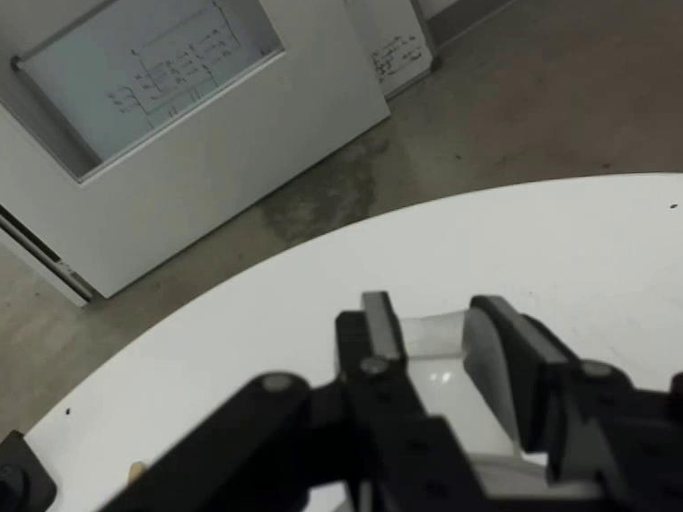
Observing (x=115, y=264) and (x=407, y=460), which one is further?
(x=115, y=264)

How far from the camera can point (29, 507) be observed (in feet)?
1.520

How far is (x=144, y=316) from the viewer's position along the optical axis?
1.691 m

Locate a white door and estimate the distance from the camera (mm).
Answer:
(223, 147), 1687 mm

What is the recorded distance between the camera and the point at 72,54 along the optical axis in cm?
156.3

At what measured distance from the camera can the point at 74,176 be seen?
1.613m

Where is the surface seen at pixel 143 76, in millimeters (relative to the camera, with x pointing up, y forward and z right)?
(451, 1641, -499)

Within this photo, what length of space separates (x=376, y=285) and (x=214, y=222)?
140.0 centimetres

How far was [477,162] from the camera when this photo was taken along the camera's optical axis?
1530 millimetres

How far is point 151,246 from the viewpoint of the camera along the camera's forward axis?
177.3cm

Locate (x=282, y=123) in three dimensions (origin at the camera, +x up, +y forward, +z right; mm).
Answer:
(345, 1709, -155)

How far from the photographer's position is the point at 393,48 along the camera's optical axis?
178.8 cm

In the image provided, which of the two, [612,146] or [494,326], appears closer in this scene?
[494,326]

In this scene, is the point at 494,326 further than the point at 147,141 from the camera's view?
No

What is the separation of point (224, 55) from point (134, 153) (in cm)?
34.2

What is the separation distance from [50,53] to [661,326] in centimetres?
155.1

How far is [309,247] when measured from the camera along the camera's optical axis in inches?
20.40

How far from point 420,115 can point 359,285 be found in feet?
4.367
